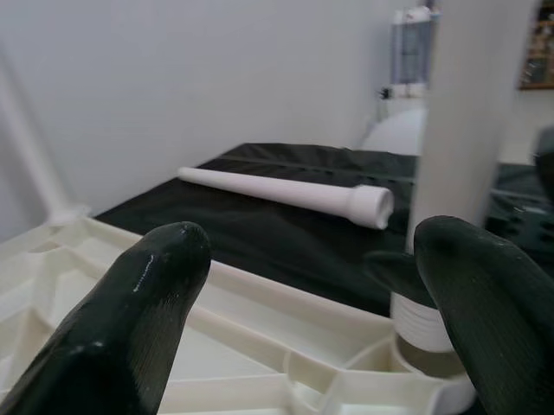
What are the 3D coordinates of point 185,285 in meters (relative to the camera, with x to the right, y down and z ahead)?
(-0.021, 0.018, 0.082)

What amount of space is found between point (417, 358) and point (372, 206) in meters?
0.191

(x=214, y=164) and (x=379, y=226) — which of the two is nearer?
(x=379, y=226)

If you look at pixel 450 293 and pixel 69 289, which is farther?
pixel 69 289

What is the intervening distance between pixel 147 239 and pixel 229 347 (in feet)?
0.682

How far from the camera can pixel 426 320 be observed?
185 millimetres

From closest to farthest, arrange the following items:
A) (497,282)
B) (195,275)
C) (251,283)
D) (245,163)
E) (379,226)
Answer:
(497,282)
(195,275)
(251,283)
(379,226)
(245,163)

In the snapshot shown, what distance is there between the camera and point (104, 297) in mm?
61

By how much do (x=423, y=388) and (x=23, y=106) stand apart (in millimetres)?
547

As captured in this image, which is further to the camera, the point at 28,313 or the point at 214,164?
the point at 214,164

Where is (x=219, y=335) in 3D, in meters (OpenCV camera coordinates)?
(-0.045, 0.100, 0.273)

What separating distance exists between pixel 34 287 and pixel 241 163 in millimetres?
477

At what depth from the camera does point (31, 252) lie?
0.405m

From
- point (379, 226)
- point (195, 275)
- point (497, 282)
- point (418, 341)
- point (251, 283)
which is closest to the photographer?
point (497, 282)

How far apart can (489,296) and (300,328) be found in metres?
0.211

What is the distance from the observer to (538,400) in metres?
0.060

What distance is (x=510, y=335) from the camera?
63mm

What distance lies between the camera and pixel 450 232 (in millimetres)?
86

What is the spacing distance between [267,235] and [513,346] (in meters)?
0.390

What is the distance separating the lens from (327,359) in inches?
9.39

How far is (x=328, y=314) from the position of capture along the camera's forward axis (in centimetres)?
25.8

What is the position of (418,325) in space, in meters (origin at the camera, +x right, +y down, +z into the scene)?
(0.077, 0.065, 0.190)

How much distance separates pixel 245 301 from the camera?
29.9cm
